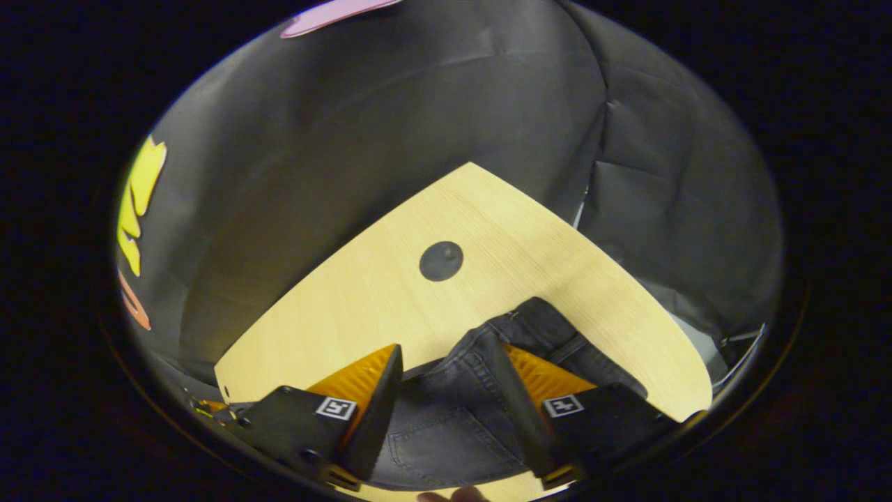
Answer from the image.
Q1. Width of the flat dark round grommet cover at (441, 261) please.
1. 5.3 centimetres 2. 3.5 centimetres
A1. 1. 5.3 centimetres

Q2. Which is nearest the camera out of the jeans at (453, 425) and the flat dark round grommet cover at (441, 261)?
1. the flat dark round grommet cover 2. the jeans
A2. 2. the jeans

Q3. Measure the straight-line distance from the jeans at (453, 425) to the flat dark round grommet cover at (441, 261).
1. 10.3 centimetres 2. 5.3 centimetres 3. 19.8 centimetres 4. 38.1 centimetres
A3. 3. 19.8 centimetres

